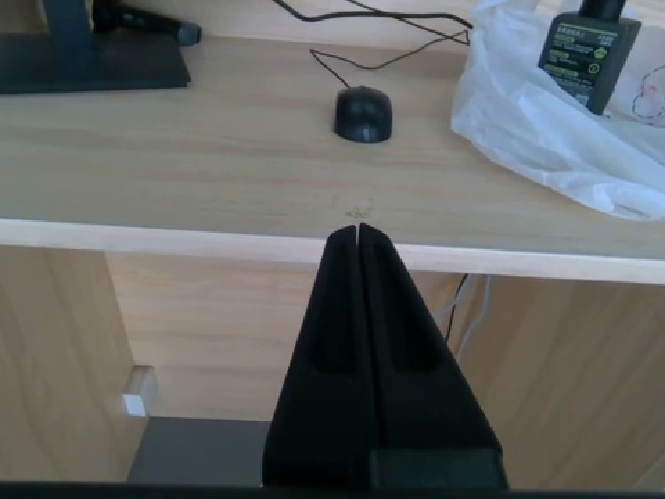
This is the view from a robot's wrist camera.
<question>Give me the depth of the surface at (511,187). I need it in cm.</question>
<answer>35.7 centimetres</answer>
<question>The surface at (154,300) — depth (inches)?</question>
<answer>37.5 inches</answer>
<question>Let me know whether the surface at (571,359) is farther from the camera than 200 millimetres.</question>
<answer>Yes</answer>
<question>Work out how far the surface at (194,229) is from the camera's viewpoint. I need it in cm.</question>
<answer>28.0 centimetres</answer>
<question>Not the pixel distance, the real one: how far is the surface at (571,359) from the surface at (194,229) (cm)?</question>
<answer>53.7 centimetres</answer>
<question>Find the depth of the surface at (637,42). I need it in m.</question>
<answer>0.485 metres</answer>
